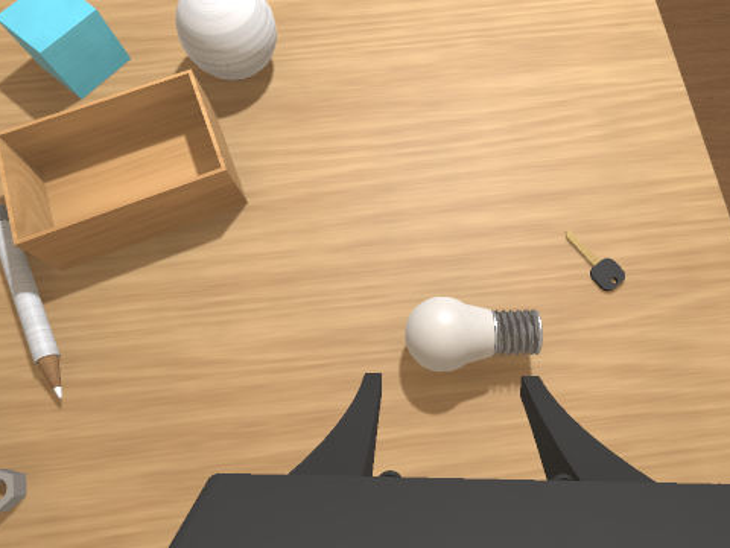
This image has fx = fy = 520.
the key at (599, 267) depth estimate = 31.4cm
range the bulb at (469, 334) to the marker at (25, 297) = 26.0cm
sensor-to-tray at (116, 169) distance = 36.3cm
